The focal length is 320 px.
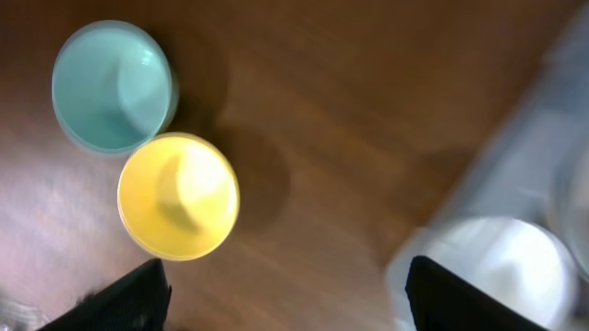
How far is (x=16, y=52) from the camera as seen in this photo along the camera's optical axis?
1.155 ft

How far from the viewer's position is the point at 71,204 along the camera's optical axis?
0.363 metres

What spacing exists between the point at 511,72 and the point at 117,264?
0.469 metres

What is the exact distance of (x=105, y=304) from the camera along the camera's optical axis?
0.216 feet

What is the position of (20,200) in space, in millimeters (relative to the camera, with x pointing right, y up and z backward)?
(-322, -41, -368)

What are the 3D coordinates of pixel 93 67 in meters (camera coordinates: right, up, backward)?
(-0.210, 0.102, -0.327)

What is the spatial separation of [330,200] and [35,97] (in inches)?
13.80

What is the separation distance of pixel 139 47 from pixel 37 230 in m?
0.248

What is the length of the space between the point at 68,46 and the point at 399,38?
1.050 feet

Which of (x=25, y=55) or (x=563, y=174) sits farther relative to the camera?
(x=25, y=55)

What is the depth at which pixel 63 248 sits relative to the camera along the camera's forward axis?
0.369 metres

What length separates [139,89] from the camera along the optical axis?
0.341 meters

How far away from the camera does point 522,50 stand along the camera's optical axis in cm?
31.0

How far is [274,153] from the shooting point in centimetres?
33.9

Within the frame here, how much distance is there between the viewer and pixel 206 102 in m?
0.340

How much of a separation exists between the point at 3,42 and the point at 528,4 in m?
0.556

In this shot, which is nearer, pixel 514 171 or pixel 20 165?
pixel 514 171

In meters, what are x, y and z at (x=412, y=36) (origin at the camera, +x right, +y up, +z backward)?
(0.117, 0.128, -0.317)

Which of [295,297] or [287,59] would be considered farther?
[295,297]

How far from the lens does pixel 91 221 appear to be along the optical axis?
0.363 meters

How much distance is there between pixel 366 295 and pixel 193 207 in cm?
21.0
